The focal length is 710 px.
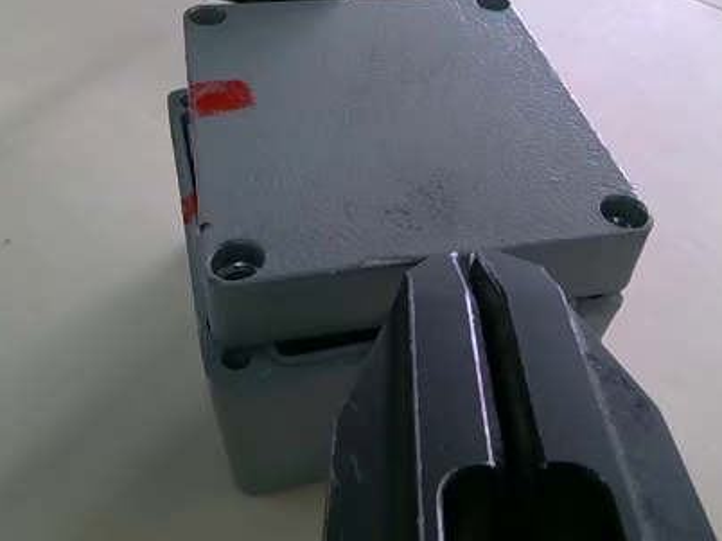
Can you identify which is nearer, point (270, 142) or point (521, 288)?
point (521, 288)

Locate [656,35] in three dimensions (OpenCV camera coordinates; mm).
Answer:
(111, -88, 253)

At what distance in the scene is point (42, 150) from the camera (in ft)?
0.627

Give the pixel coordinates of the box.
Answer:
[277,417]

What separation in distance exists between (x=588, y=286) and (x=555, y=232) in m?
0.015

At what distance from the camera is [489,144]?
121 mm

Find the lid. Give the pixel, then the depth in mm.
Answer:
(403,137), 121 mm

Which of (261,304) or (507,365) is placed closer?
(507,365)

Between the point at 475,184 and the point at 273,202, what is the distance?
0.033 metres

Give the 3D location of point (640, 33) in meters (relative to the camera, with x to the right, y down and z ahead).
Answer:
(0.105, -0.089, 0.253)

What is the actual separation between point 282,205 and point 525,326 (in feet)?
0.154

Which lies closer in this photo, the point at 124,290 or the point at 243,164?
the point at 243,164

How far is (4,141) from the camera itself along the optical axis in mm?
193

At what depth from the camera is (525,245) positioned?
0.347 feet

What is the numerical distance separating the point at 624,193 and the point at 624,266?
0.040 ft

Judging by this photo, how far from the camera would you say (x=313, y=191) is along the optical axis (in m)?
0.110

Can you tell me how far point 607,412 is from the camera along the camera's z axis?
65 millimetres

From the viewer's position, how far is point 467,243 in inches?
4.10

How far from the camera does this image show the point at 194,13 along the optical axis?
0.140m
